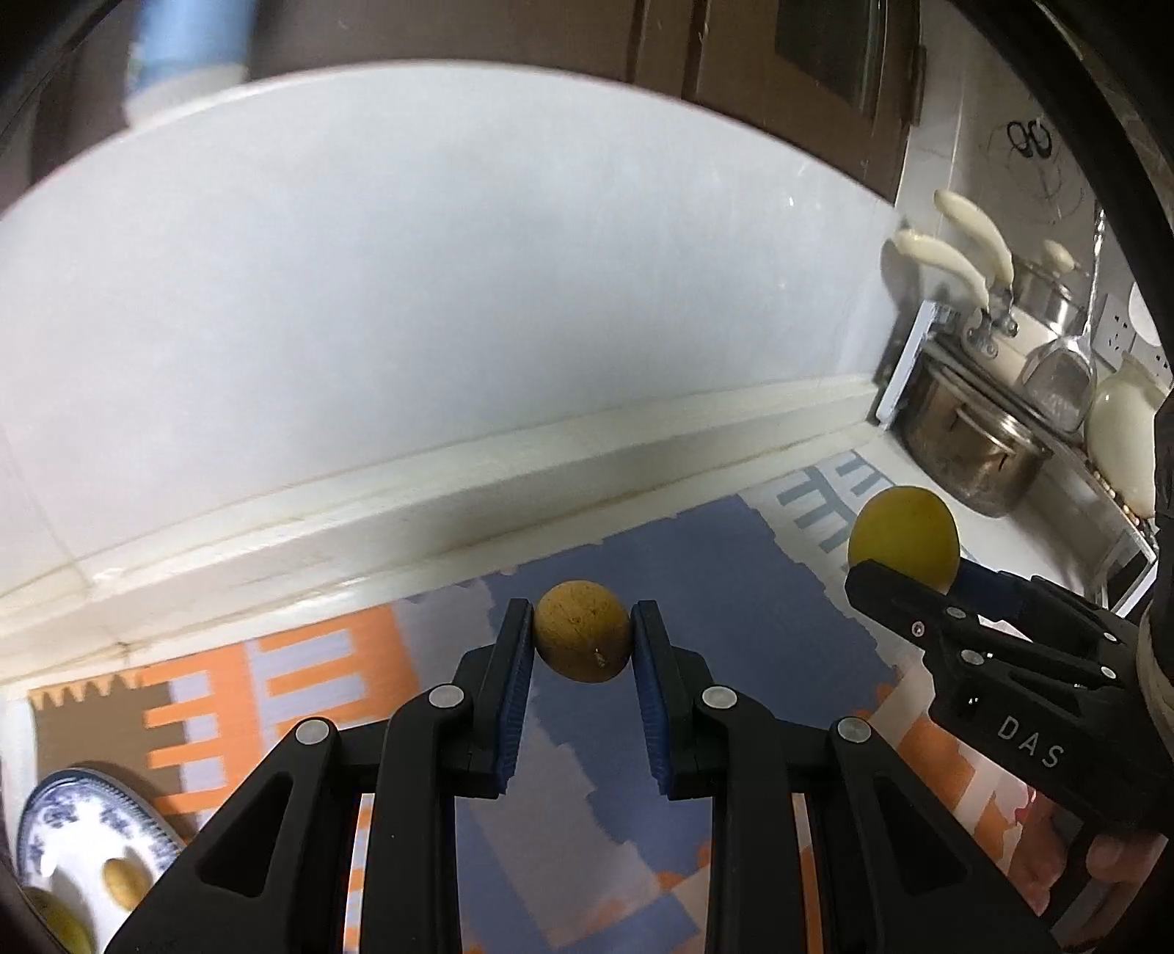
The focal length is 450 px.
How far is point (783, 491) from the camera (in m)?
0.323
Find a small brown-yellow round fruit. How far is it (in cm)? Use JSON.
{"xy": [580, 621], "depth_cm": 10.9}
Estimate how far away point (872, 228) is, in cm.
27.2
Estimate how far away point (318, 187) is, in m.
0.115
